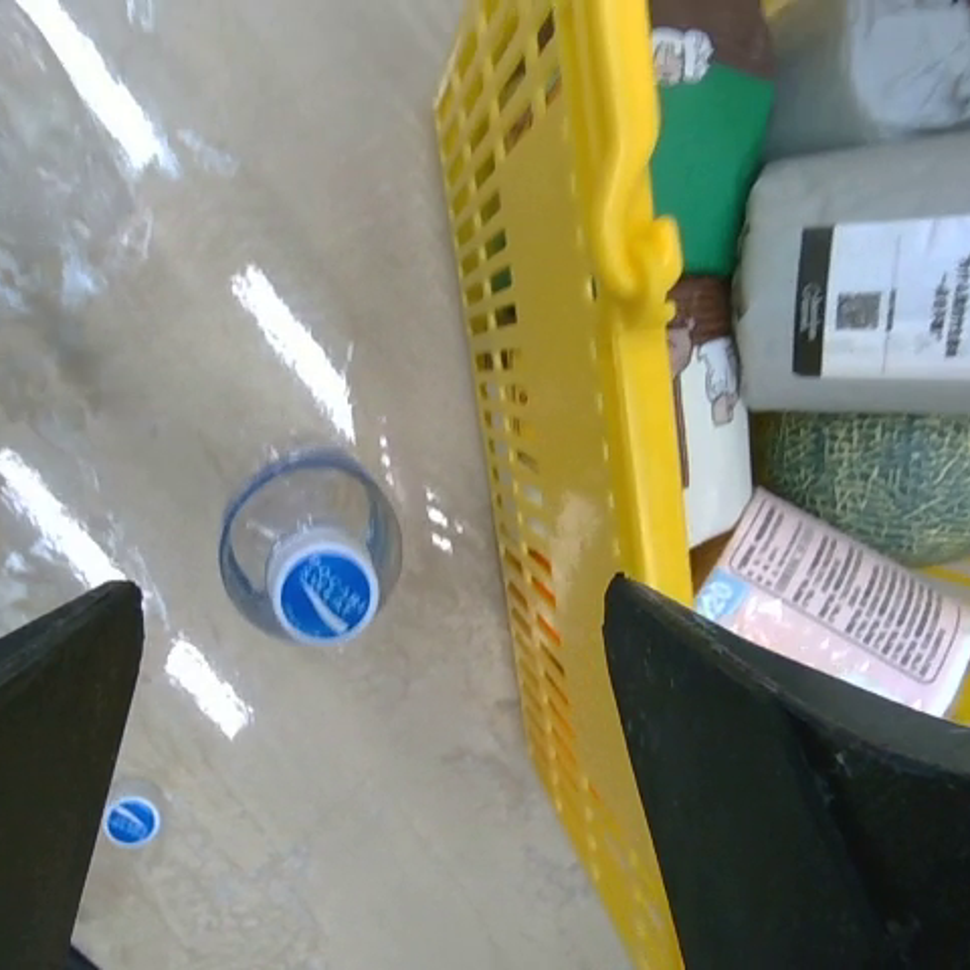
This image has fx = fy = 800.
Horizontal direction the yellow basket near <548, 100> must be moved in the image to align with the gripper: left.
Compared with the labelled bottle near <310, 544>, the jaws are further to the right in the image.
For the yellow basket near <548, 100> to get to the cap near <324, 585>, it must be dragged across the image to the left.
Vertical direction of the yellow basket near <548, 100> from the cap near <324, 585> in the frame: up
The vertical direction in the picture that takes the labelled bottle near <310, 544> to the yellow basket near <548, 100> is up.
